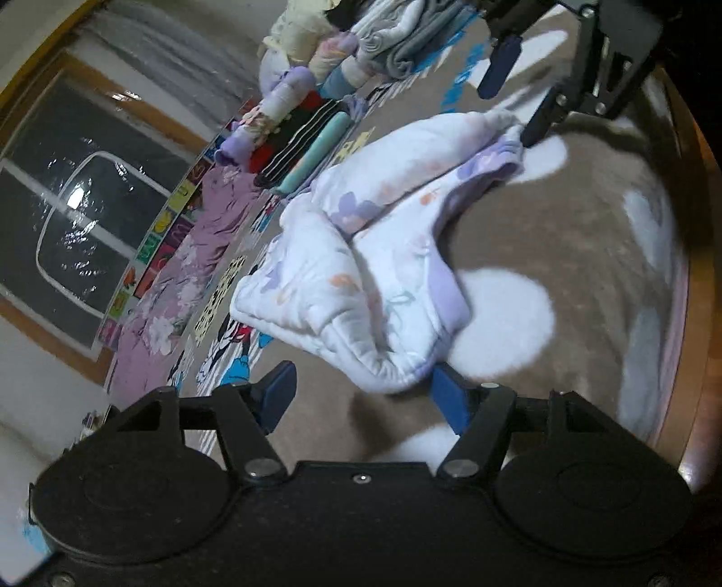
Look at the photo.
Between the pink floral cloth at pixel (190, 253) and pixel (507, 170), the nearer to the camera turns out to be pixel (507, 170).
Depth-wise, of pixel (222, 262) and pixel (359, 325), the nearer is pixel (359, 325).
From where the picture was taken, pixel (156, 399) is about 8 cm away.
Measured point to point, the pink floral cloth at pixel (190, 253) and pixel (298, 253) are 145 cm apart.
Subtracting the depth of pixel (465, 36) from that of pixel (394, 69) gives 12 cm.
